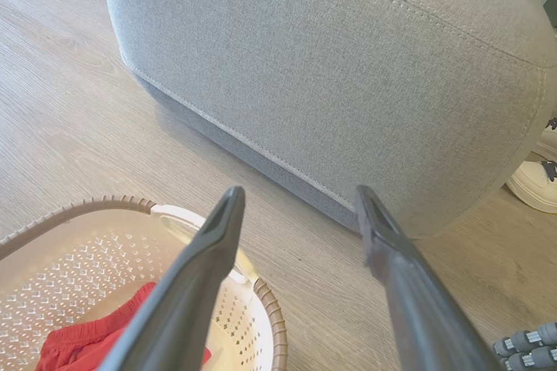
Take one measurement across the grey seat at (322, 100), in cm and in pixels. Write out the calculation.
Physical span ≈ 51.7 cm
Endpoints: (155, 100), (556, 100)
Apparent span = 556 − 155 = 401 px
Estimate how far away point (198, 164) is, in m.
0.49
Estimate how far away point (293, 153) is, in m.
0.35
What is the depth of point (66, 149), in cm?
43.6
